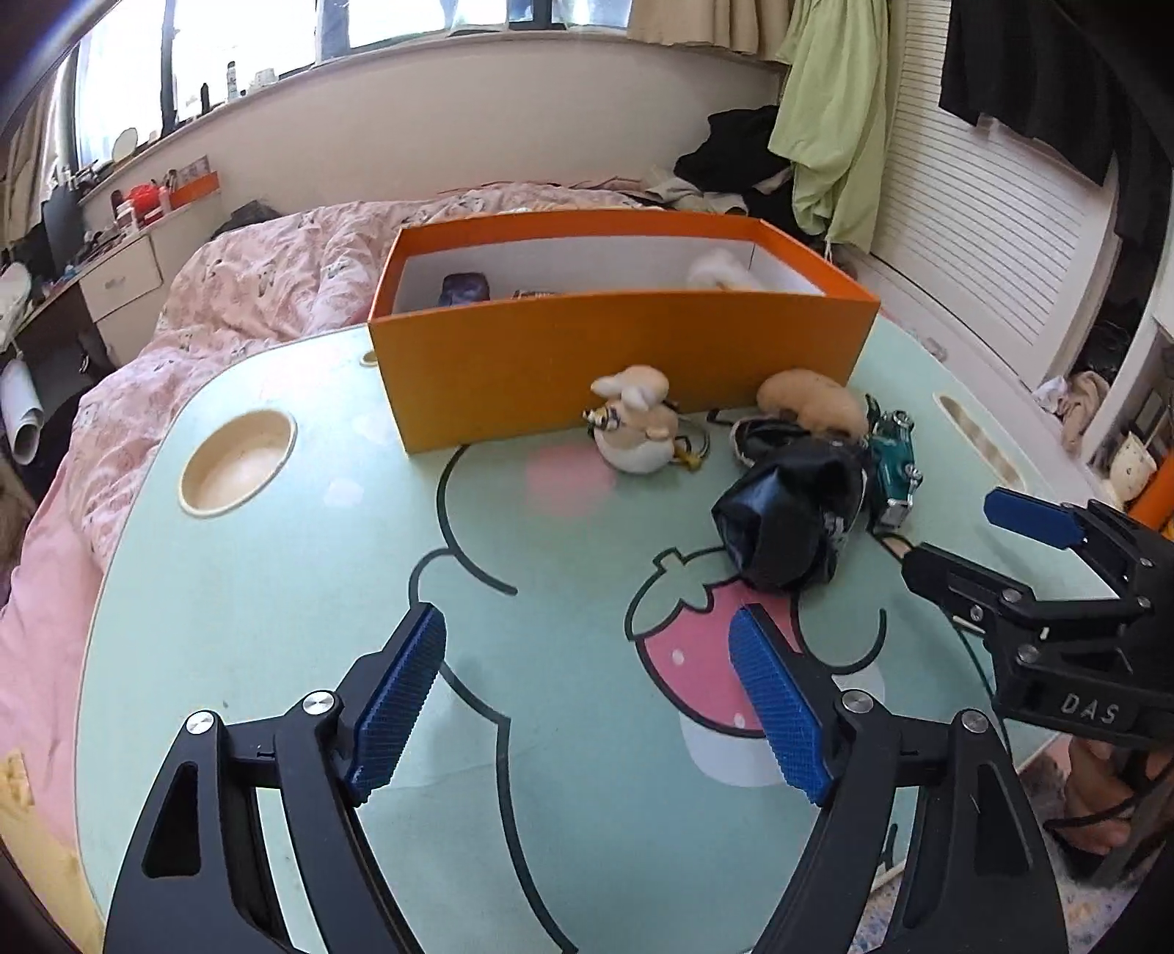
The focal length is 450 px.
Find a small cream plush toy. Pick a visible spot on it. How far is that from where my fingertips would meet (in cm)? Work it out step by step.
Where the fingertips would meet: pixel (582, 609), depth ≈ 13.1 cm
Small cream plush toy: pixel (633, 428), depth ≈ 16.4 cm
Ahead = object depth - fingertip depth = 16.4 - 13.1 = 3.3 cm
Right of the fingertips ≈ 1.9 cm
Down from the fingertips ≈ -5.8 cm
Total distance = sqrt(ahead^2 + right^2 + down^2) = sqrt(3.3^2 + 1.9^2 + (-5.8)^2) = 6.9 cm
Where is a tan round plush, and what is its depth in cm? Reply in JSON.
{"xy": [813, 398], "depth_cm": 17.8}
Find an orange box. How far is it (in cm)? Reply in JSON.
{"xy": [507, 365], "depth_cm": 16.6}
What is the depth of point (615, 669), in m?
0.132
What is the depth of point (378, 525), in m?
0.165
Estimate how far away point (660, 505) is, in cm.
17.3
